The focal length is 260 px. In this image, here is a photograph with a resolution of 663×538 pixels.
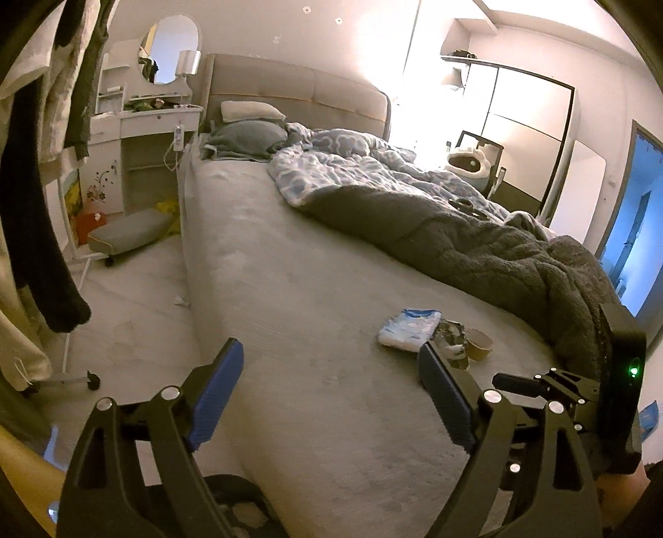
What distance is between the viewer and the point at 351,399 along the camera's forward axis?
21.7cm

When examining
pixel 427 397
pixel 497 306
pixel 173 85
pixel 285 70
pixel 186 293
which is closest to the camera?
pixel 427 397

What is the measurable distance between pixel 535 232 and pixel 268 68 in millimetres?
1735

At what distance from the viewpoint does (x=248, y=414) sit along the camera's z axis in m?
0.22

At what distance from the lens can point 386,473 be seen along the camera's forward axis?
6.21 inches

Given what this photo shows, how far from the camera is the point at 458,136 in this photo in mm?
1872

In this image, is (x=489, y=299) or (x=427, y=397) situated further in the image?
(x=489, y=299)

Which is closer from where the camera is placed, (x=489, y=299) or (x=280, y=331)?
(x=280, y=331)

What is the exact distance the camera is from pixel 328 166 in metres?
1.02

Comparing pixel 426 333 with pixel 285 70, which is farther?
pixel 285 70

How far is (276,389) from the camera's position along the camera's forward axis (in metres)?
0.23

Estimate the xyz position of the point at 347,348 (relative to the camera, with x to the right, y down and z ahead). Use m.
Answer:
(0.020, 0.081, 0.269)

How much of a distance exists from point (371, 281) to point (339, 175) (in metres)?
0.63

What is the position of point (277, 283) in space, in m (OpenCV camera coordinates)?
(-0.072, 0.013, 0.344)

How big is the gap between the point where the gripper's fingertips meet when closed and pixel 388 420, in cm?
13.3

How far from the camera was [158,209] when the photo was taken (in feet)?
3.97

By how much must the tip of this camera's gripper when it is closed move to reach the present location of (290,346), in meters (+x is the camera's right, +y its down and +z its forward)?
(-0.041, 0.042, 0.132)

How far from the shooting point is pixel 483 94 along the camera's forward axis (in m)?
1.60

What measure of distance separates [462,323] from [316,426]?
0.26 metres

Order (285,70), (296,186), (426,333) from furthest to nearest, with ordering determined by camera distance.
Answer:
(285,70)
(296,186)
(426,333)

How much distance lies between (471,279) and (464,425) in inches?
15.49

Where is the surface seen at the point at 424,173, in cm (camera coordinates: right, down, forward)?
(53.8, -57.1, 129.2)

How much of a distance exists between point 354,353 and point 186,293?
0.82m

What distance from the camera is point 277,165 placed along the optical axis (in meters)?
0.78

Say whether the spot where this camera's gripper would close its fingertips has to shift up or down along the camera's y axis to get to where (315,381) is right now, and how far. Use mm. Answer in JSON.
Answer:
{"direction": "down", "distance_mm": 68}

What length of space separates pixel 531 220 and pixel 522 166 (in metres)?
1.37

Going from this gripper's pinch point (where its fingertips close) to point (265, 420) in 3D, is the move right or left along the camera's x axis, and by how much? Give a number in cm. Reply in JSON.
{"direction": "left", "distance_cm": 6.0}
